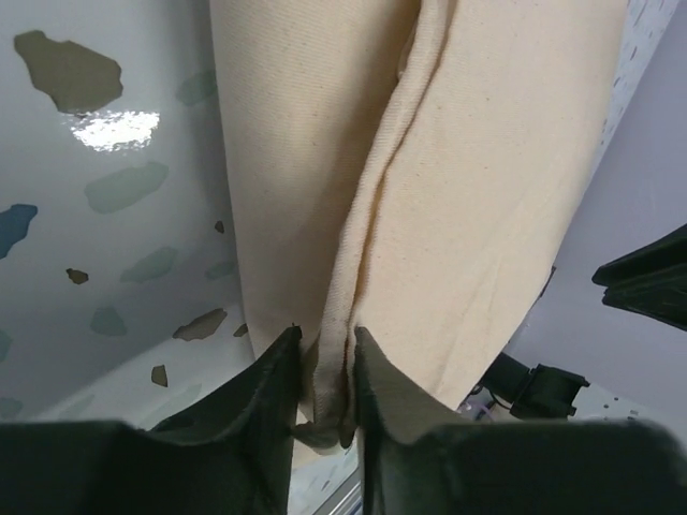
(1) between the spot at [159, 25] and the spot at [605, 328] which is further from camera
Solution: spot at [605, 328]
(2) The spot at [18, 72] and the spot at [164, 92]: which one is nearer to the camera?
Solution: spot at [18, 72]
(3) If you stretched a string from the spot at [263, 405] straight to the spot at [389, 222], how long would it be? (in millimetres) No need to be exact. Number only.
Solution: 66
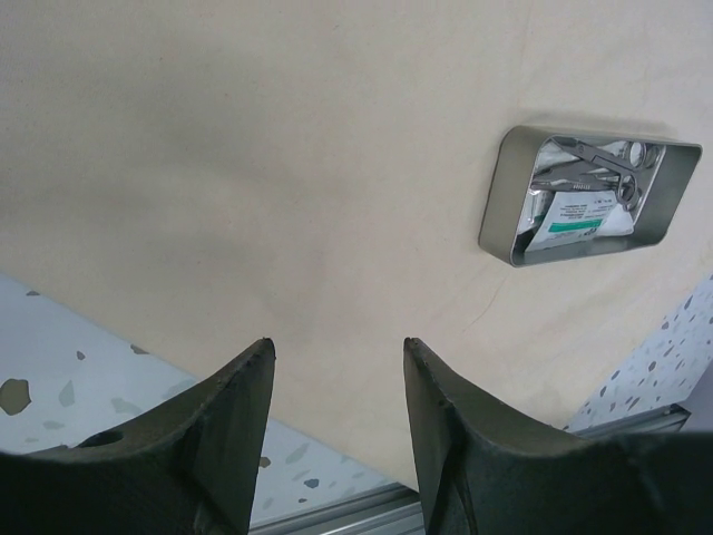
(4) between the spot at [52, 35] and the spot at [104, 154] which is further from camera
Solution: spot at [104, 154]
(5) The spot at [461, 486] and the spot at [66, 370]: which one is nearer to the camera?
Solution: spot at [461, 486]
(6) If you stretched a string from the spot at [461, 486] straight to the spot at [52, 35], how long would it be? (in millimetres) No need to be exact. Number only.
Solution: 189
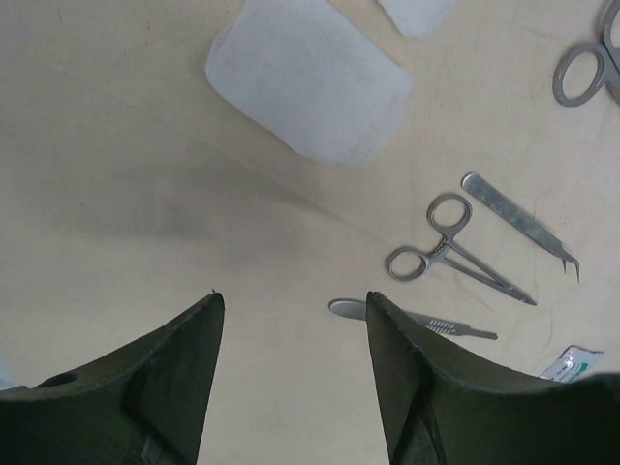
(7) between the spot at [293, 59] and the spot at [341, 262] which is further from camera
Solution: spot at [341, 262]
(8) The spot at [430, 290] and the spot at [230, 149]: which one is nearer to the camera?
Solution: spot at [230, 149]
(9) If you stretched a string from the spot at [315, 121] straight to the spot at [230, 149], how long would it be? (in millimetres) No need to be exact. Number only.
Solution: 36
